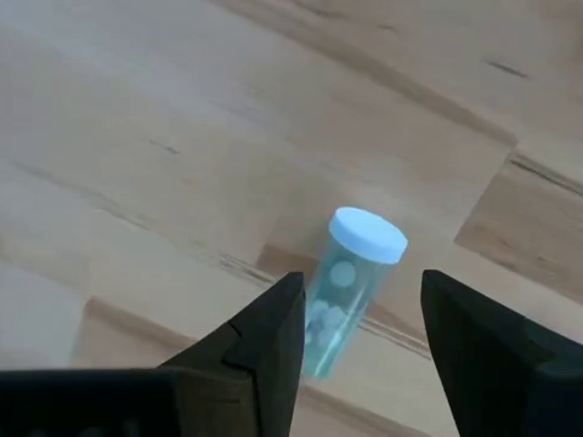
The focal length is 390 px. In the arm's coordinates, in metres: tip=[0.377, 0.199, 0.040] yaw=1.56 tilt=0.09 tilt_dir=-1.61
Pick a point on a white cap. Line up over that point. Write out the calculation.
White cap: pixel (366, 234)
Spot straight below the gripper: (369, 237)
Error right in the picture ≈ -0.001 m
Error up in the picture ≈ 0.001 m
Picture right, in the arm's axes = (cos(yaw), sin(yaw)) = (cos(1.56), sin(1.56)) = (0.011, 1.000)
Picture up, in the arm's axes = (-sin(yaw), cos(yaw)) = (-1.000, 0.011)
Move = error right × picture right + error up × picture up = -0.001 × (0.011, 1.000) + 0.001 × (-1.000, 0.011) = (-0.001, -0.001) m
New position = tip + move = (0.377, 0.199) + (-0.001, -0.001) = (0.376, 0.198) m
Length of the move = √((-0.001)² + (-0.001)²) = 0.001 m
Lined up to begin with (within 0.02 m)? 0.001 < 0.02, so yes
